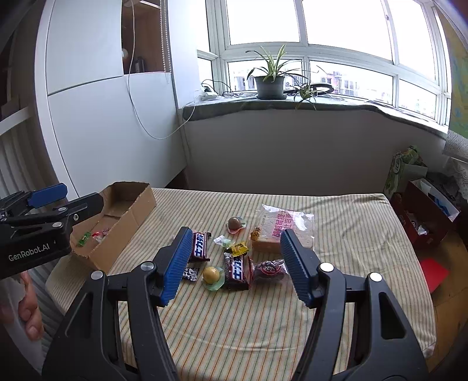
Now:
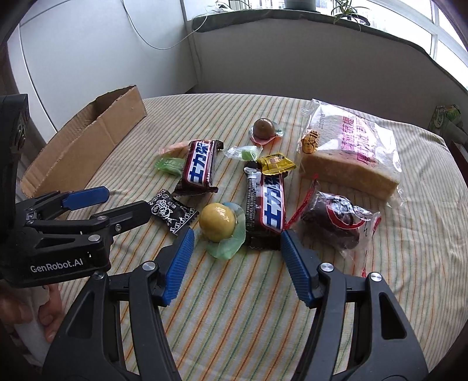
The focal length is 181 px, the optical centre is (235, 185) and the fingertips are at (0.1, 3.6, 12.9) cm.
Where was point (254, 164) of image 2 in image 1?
[228, 251]
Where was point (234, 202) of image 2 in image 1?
[218, 266]
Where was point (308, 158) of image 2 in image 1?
[254, 242]
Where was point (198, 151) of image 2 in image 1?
[198, 239]
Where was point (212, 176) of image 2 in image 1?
[206, 253]
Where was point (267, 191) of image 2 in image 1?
[234, 263]
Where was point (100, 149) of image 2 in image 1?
[130, 230]
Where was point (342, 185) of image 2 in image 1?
[277, 253]
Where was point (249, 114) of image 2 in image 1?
[226, 211]
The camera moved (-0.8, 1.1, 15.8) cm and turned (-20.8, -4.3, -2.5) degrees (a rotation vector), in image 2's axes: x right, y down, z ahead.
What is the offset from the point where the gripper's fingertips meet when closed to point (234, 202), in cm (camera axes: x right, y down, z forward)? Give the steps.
In image 1: (218, 266)
Lens distortion: small
Without the rotation = (218, 266) rotated by (20.8, 4.3, 2.5) degrees = (231, 195)
Disparity in y = 195 - 202 = -7 px, too small to triangulate
Depth: about 15.3 cm
Right of the camera = (x - centre x) * depth / focal length = (234 - 235) * 15.3 / 181 = -0.1 cm
Down from the camera = (y - centre y) * depth / focal length = (202 - 185) * 15.3 / 181 = 1.4 cm
From the fingertips = (right, down, depth) - fingertips = (-0.1, 1.4, 15.3) - (0.1, 3.6, 12.9) = (-0.2, -2.2, 2.4) cm
Between the fingers? no
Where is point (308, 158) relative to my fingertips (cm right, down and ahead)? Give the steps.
In image 1: (254, 242)
Lens distortion: too large to triangulate
Depth: about 13.9 cm
Right of the camera: about 6.0 cm
Down from the camera: about -2.2 cm
From the fingertips = (right, down, depth) - fingertips = (6.0, -2.2, 13.9) - (0.1, 3.6, 12.9) = (5.9, -5.8, 1.0) cm
Between the fingers? no
